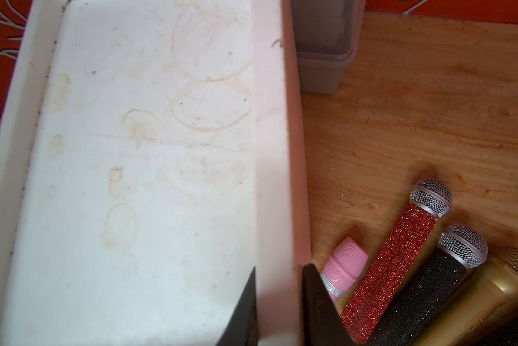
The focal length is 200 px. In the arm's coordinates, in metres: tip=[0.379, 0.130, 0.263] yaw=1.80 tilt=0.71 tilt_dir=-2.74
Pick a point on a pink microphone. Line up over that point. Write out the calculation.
Pink microphone: pixel (343, 267)
Going straight down, the gripper lands at: (286, 276)
Offset right in the picture ≈ 0.052 m
Offset up in the picture ≈ -0.041 m, ignoring height (the point only appears above the landing spot because of the viewpoint)
Picture right, in the arm's axes = (cos(yaw), sin(yaw)) = (cos(1.80), sin(1.80)) = (-0.227, 0.974)
Picture up, in the arm's axes = (-sin(yaw), cos(yaw)) = (-0.974, -0.227)
Move = offset right * picture right + offset up * picture up = 0.052 * (-0.227, 0.974) + (-0.041) * (-0.974, -0.227) = (0.028, 0.060) m
Target = tip + move = (0.379, 0.130) + (0.028, 0.060) = (0.407, 0.190) m
Length of the move = sqrt(0.028^2 + 0.060^2) = 0.066 m
Lined up before moving (within 0.02 m)? 0.066 >= 0.02, so no
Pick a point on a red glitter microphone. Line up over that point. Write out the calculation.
Red glitter microphone: pixel (430, 196)
Going straight down, the gripper lands at: (286, 276)
Offset right in the picture ≈ 0.171 m
Offset up in the picture ≈ 0.050 m
Picture right, in the arm's axes = (cos(yaw), sin(yaw)) = (cos(1.80), sin(1.80)) = (-0.227, 0.974)
Picture up, in the arm's axes = (-sin(yaw), cos(yaw)) = (-0.974, -0.227)
Move = offset right * picture right + offset up * picture up = 0.171 * (-0.227, 0.974) + 0.050 * (-0.974, -0.227) = (-0.088, 0.155) m
Target = tip + move = (0.379, 0.130) + (-0.088, 0.155) = (0.291, 0.285) m
Length of the move = sqrt((-0.088)^2 + 0.155^2) = 0.178 m
Lined up before moving (within 0.02 m)? 0.178 >= 0.02, so no
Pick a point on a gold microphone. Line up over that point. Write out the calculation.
Gold microphone: pixel (507, 277)
Going straight down, the gripper lands at: (286, 276)
Offset right in the picture ≈ 0.251 m
Offset up in the picture ≈ -0.043 m
Picture right, in the arm's axes = (cos(yaw), sin(yaw)) = (cos(1.80), sin(1.80)) = (-0.227, 0.974)
Picture up, in the arm's axes = (-sin(yaw), cos(yaw)) = (-0.974, -0.227)
Move = offset right * picture right + offset up * picture up = 0.251 * (-0.227, 0.974) + (-0.043) * (-0.974, -0.227) = (-0.015, 0.254) m
Target = tip + move = (0.379, 0.130) + (-0.015, 0.254) = (0.364, 0.384) m
Length of the move = sqrt((-0.015)^2 + 0.254^2) = 0.254 m
Lined up before moving (within 0.02 m)? 0.254 >= 0.02, so no
